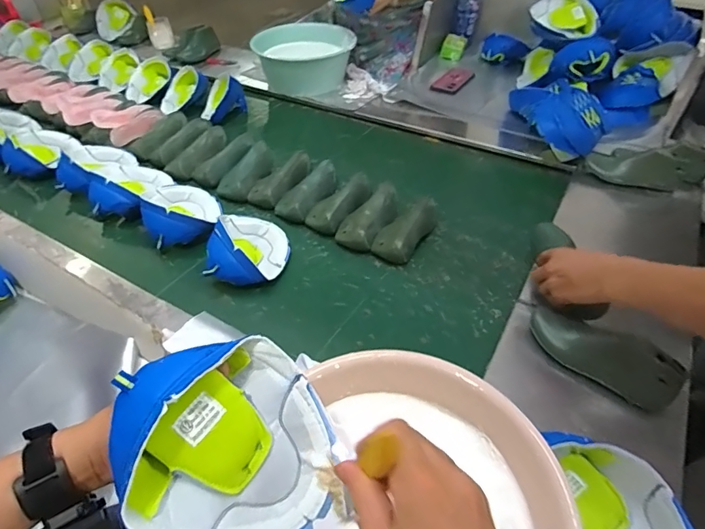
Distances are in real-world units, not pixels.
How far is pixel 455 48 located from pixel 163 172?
105.9 cm

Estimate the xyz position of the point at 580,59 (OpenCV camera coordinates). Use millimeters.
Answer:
(586, -527, 1209)

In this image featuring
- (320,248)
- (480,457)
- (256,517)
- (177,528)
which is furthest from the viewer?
(320,248)

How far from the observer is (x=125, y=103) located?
123.2cm

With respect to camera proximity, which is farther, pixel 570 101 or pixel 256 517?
pixel 570 101

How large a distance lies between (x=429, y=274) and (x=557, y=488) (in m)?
0.471

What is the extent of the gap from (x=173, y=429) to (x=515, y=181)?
963 mm

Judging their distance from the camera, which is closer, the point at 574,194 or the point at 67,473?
the point at 67,473

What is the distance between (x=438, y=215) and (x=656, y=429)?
1.703 ft

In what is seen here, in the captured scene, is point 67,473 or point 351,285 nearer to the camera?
point 67,473

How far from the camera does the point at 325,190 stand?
1.000 m

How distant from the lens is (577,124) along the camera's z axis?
104.0 centimetres

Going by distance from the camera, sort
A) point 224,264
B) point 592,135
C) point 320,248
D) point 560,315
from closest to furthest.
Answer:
1. point 560,315
2. point 224,264
3. point 320,248
4. point 592,135

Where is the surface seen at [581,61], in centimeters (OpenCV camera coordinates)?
(58.8, -52.3, 121.1)

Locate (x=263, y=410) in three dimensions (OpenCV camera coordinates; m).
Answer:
(-0.074, 0.120, 0.369)

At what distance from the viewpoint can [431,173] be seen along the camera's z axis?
43.62 inches

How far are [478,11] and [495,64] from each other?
0.218 metres

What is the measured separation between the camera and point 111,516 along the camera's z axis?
1.130ft

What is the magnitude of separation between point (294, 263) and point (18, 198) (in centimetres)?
71.4

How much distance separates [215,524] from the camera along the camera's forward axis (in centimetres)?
32.3

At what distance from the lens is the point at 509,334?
31.85 inches

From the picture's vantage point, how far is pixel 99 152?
107.2 centimetres

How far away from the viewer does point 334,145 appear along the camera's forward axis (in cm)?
122.3
